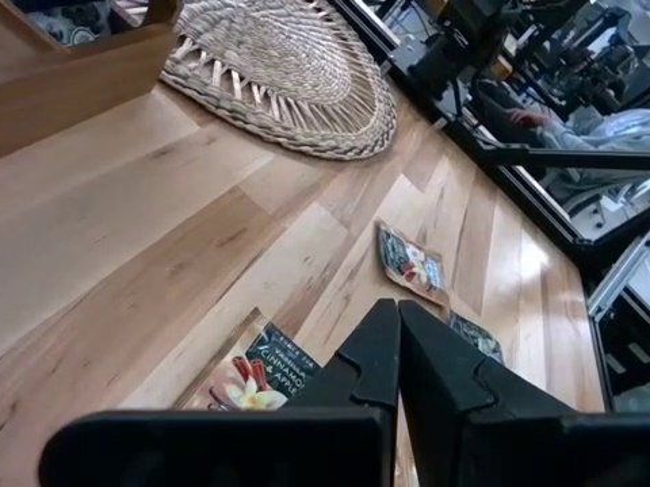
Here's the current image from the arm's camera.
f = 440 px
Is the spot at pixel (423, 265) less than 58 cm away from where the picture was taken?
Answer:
Yes.
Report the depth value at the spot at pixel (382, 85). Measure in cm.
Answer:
~55.0 cm.
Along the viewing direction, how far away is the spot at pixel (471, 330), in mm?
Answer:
~352 mm.
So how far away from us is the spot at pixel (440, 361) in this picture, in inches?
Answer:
~2.8 in.
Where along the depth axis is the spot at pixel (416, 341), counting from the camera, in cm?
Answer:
~8.0 cm.
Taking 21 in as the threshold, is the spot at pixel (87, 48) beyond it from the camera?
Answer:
No.
